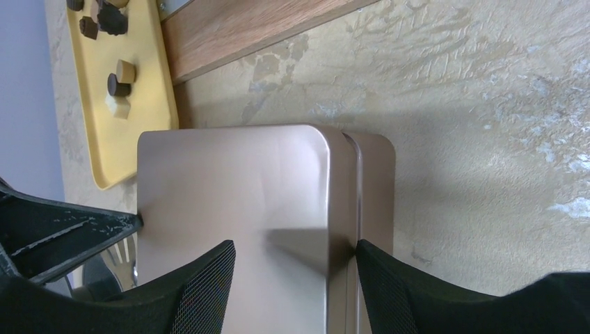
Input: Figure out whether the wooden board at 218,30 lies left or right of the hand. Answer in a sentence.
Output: In the photo, the wooden board at 218,30 is found to the left of the gripper.
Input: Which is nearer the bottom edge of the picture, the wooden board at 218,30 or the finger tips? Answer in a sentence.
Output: The finger tips are closer to the bottom edge than the wooden board at 218,30.
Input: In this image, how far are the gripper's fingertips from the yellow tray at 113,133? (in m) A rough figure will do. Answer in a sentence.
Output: Distance from the claw tips to the yellow tray at 113,133 is estimated at 0.36 m.
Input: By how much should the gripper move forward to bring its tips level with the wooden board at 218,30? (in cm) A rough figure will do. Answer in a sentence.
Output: Measured along the approach axis, the fingertips are short of the wooden board at 218,30 by 19 cm.
